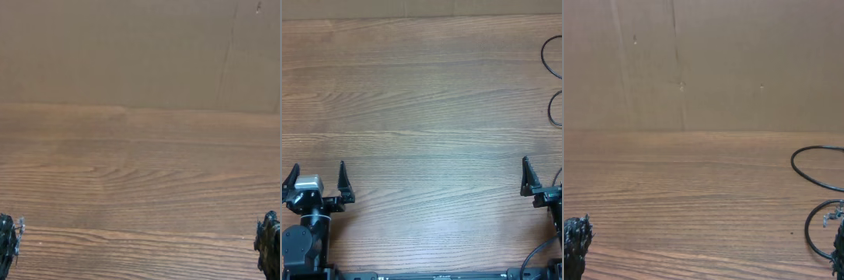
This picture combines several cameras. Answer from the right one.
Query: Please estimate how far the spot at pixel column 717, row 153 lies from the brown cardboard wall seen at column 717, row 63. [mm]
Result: ~207 mm
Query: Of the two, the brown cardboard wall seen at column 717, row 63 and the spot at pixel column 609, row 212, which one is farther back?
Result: The brown cardboard wall seen at column 717, row 63
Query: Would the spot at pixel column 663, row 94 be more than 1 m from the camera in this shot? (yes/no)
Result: No
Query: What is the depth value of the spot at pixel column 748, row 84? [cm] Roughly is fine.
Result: ~58 cm
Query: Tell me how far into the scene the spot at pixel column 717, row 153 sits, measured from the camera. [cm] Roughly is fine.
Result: ~53 cm
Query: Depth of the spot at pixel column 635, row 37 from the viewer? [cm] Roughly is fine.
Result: ~58 cm
